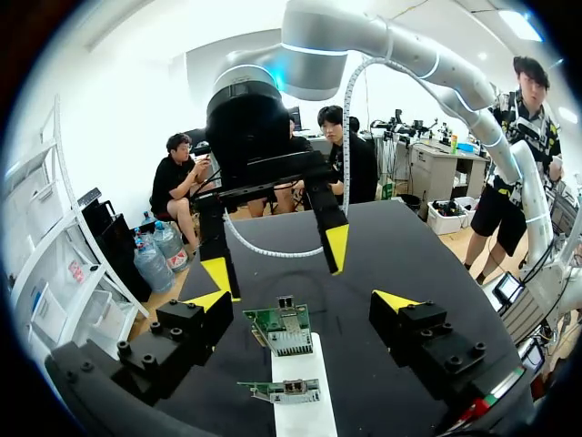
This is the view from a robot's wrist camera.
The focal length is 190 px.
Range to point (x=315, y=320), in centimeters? 30.6 cm
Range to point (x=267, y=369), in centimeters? 23.1 cm
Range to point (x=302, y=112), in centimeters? 240.9 cm
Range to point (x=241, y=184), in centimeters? 16.2 cm
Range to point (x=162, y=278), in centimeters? 124.3 cm
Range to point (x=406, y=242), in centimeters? 44.2 cm
